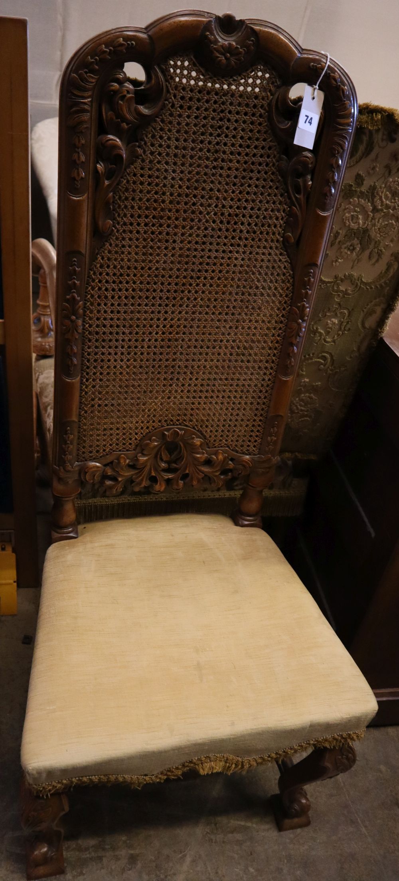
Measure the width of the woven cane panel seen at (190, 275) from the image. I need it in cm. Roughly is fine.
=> about 30 cm
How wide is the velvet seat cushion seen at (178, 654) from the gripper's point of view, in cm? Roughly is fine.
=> about 47 cm
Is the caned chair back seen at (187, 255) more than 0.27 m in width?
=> yes
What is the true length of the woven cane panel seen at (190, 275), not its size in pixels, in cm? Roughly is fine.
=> about 59 cm
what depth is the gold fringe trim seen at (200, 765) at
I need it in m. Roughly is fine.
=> about 1.13 m
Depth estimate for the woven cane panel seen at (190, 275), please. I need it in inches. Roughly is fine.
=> about 47 in
